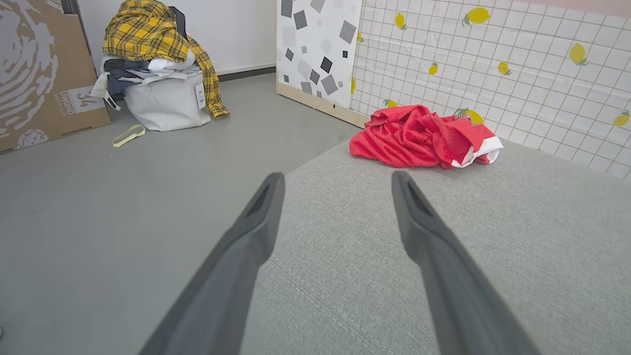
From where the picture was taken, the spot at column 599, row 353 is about 20.4 cm away.
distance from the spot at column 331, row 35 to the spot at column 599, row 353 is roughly 132.0 cm
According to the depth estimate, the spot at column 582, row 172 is 41.3 cm from the camera.
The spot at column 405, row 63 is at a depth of 106.1 cm.
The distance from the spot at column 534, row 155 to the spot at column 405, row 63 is 74.4 cm.
